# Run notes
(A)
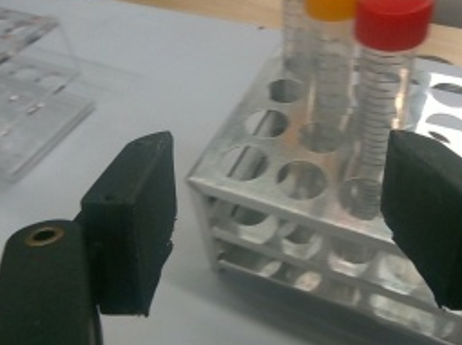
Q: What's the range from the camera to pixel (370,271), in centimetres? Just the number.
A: 14.5
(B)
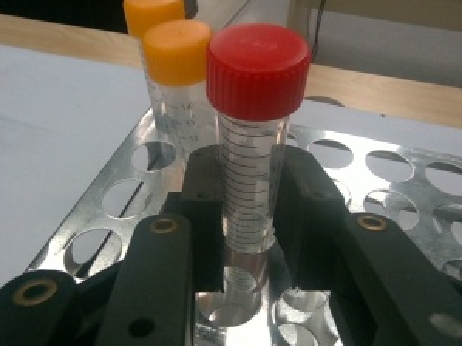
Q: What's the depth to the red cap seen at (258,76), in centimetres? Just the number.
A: 5.9
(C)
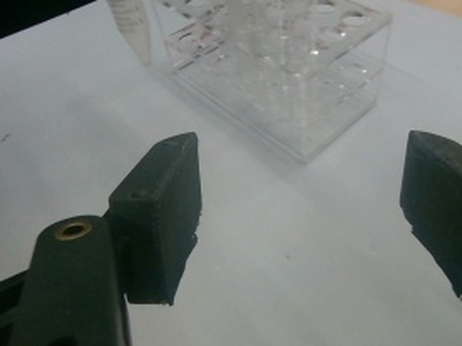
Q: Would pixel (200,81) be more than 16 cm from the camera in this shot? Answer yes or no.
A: yes
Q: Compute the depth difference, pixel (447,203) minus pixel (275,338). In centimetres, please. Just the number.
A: -9.7
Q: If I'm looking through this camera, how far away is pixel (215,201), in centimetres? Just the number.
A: 23.0
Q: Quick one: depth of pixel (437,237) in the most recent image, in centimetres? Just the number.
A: 8.2
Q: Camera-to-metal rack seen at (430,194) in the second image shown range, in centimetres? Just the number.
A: 12.6
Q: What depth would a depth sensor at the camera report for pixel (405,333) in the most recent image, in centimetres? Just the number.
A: 16.6
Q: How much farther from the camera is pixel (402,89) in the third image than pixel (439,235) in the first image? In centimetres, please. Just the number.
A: 18.9
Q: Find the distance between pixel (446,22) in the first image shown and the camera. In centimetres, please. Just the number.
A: 162.9
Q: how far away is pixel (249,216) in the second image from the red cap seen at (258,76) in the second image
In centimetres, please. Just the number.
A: 4.5
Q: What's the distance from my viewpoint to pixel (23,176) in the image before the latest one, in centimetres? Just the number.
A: 22.8
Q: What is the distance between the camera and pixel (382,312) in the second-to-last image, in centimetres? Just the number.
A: 5.4
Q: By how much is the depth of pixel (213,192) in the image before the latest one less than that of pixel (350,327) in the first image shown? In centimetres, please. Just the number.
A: 10.2
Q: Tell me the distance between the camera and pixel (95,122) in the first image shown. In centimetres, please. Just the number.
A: 28.9
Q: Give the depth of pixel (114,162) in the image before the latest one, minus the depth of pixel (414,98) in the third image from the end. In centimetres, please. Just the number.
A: -3.2
